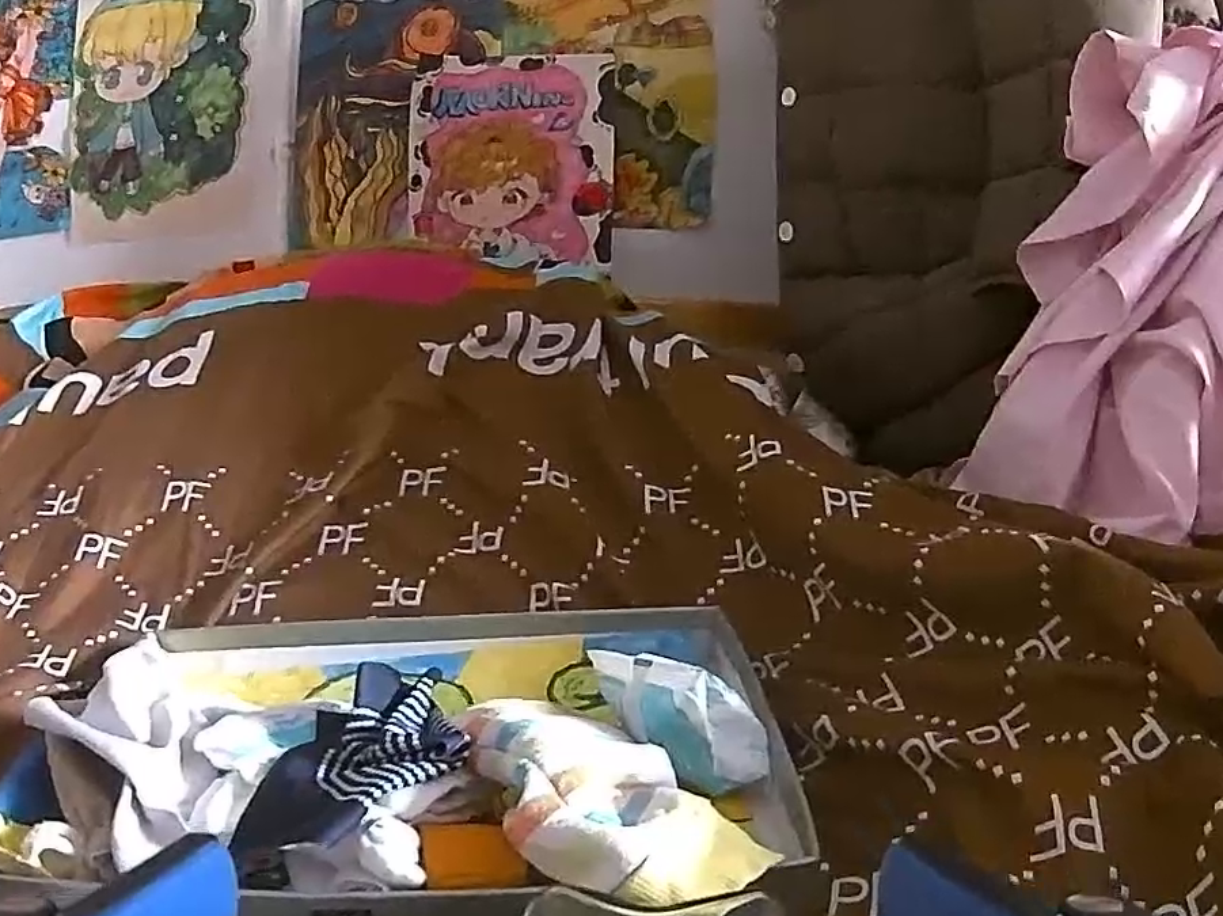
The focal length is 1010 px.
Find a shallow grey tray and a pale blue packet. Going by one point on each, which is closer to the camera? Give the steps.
Shallow grey tray: at (398, 915), depth ≈ 35.8 cm
Pale blue packet: at (690, 707), depth ≈ 43.3 cm
Depths: 35.8 < 43.3
Closer: shallow grey tray
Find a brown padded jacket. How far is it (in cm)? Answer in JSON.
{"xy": [941, 106], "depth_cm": 73.3}
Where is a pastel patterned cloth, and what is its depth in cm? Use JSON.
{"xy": [612, 810], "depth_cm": 36.0}
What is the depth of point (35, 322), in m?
1.016
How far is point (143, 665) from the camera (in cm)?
44.1
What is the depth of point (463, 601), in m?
0.636
